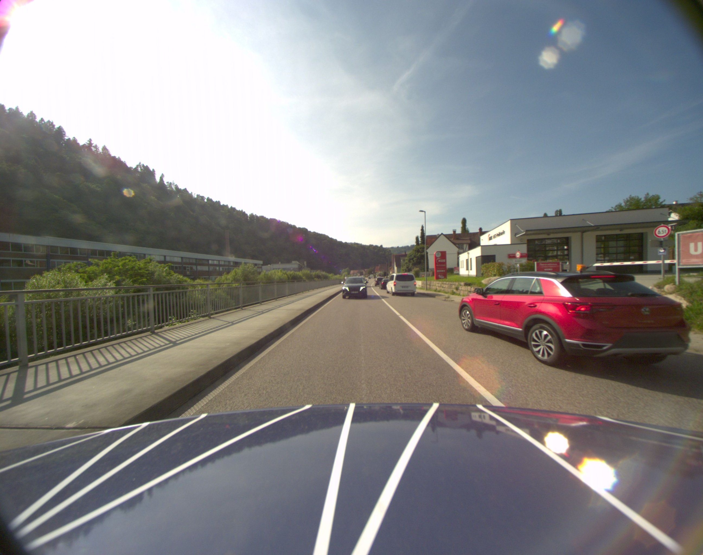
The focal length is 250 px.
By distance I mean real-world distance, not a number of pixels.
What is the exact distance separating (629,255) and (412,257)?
110ft

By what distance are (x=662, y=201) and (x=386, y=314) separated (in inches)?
2683

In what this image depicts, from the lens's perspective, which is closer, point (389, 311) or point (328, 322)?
point (328, 322)

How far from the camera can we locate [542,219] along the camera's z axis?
26.0 metres

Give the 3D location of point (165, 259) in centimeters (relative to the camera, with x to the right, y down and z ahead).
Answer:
(-5028, -553, 6618)

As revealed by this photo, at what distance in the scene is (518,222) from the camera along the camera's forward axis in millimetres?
26542

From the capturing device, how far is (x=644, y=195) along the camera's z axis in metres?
48.1

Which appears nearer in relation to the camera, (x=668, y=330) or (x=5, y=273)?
(x=668, y=330)

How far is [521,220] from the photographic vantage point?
26465 mm

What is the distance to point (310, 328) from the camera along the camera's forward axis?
8.37m

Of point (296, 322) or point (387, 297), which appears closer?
point (296, 322)

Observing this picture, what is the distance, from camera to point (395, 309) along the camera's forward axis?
498 inches

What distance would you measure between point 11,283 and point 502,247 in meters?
76.7

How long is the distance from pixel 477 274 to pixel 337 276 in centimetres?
2999

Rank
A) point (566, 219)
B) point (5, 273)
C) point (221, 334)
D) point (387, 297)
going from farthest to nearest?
point (5, 273) → point (566, 219) → point (387, 297) → point (221, 334)

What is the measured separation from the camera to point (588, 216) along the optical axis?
24.9 meters

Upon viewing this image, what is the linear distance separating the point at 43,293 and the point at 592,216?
49.7 meters

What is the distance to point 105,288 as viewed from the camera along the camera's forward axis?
73.5 feet

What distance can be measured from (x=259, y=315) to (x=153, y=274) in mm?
37263

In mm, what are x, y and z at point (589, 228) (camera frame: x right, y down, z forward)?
(21965, -4793, 22956)

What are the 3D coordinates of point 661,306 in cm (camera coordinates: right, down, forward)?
(398, 33, 318)

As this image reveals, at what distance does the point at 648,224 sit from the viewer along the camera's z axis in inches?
856

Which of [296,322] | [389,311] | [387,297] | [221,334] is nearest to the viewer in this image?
[221,334]
